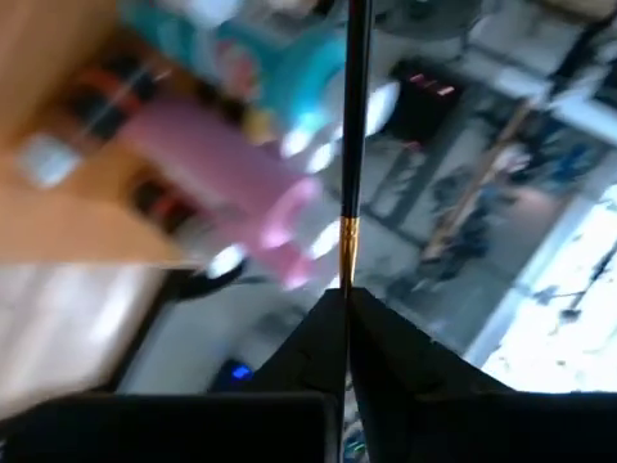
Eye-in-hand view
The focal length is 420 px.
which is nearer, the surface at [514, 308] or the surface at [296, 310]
the surface at [514, 308]
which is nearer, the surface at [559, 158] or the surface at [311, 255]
the surface at [311, 255]
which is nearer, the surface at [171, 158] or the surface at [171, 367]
the surface at [171, 158]
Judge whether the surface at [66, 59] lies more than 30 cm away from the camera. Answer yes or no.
no
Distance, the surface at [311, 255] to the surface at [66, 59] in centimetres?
18 cm
